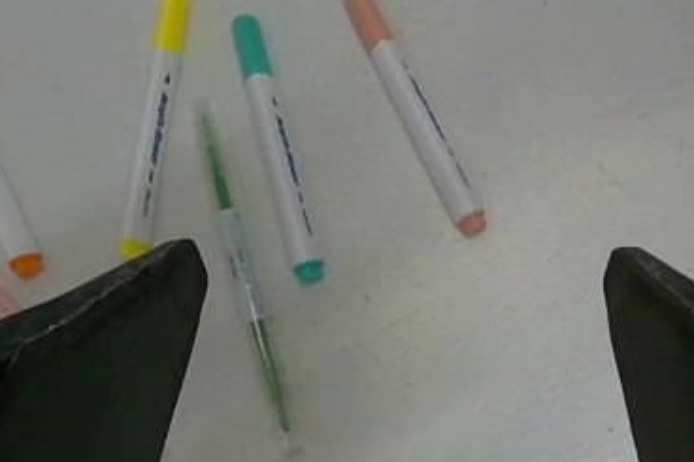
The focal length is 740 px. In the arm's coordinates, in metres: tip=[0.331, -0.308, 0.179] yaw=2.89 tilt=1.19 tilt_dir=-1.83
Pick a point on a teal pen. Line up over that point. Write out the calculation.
Teal pen: at (229, 227)
Spot straight below the gripper: (413, 338)
Gap right in the picture ≈ -0.078 m
Gap up in the picture ≈ 0.045 m
Picture right, in the arm's axes = (cos(yaw), sin(yaw)) = (cos(2.89), sin(2.89)) = (-0.969, 0.249)
Picture up, in the arm's axes = (-sin(yaw), cos(yaw)) = (-0.249, -0.969)
Move = gap right × picture right + gap up × picture up = -0.078 × (-0.969, 0.249) + 0.045 × (-0.249, -0.969) = (0.064, -0.063) m
Target = tip + move = (0.331, -0.308) + (0.064, -0.063) = (0.395, -0.371) m
Length of the move = √(0.064² + (-0.063)²) = 0.090 m
Lined up before the move (within 0.02 m)? 0.090 ≥ 0.02, so no
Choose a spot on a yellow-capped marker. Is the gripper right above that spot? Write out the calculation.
Yellow-capped marker: at (174, 12)
Spot straight below the gripper: (413, 338)
Gap right in the picture ≈ -0.109 m
Gap up in the picture ≈ 0.143 m
Picture right, in the arm's axes = (cos(yaw), sin(yaw)) = (cos(2.89), sin(2.89)) = (-0.969, 0.249)
Picture up, in the arm's axes = (-sin(yaw), cos(yaw)) = (-0.249, -0.969)
Move = gap right × picture right + gap up × picture up = -0.109 × (-0.969, 0.249) + 0.143 × (-0.249, -0.969) = (0.070, -0.166) m
Target = tip + move = (0.331, -0.308) + (0.070, -0.166) = (0.401, -0.474) m
Length of the move = √(0.070² + (-0.166)²) = 0.180 m
Lined up (within 0.02 m)? 0.180 ≥ 0.02, so no
